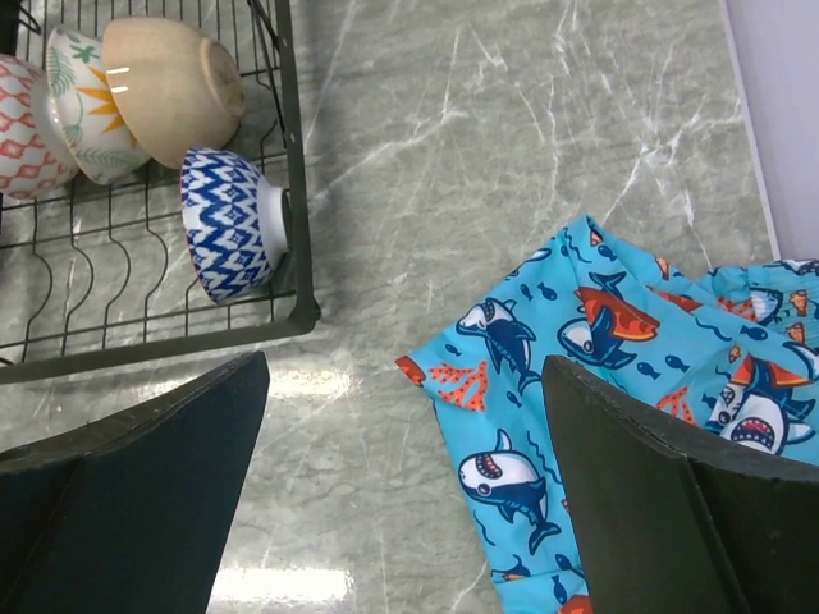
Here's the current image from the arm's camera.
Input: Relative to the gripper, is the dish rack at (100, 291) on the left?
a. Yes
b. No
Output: a. Yes
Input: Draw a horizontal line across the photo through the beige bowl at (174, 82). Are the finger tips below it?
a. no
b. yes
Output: b. yes
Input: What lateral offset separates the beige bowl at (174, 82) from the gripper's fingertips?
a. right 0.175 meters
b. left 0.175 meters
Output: b. left 0.175 meters
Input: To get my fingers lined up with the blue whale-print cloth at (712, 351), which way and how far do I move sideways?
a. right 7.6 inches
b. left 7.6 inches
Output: a. right 7.6 inches
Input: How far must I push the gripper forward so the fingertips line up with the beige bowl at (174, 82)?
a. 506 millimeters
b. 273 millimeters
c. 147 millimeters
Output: b. 273 millimeters
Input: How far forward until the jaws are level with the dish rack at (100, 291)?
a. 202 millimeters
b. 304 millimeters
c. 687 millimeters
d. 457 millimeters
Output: a. 202 millimeters
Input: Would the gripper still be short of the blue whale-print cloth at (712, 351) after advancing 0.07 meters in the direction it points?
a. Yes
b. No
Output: a. Yes
